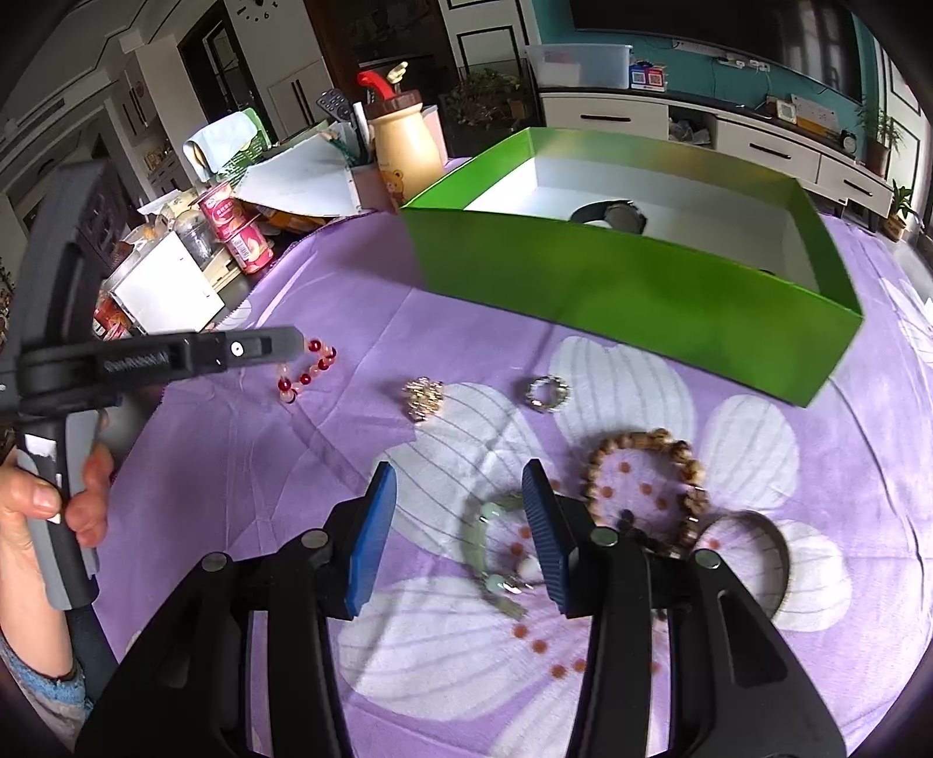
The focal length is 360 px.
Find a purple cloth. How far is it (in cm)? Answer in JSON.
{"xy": [327, 442], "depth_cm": 19.7}
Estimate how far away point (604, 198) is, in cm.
30.8
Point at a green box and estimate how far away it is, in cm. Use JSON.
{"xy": [630, 291], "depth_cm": 16.5}
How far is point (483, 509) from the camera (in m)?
0.153
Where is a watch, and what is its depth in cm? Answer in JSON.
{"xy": [613, 215], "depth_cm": 25.4}
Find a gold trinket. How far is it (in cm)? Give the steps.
Position in the image: (423, 397)
Edges: (417, 377), (431, 416)
Size in the image = sqrt((431 - 417)^2 + (416 - 377)^2) = 41 px
Actual size ≈ 2.3 cm
Depth = focal length * actual size / size in the image = 360 * 2.3 / 41 = 20.2 cm
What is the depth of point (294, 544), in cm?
7.3
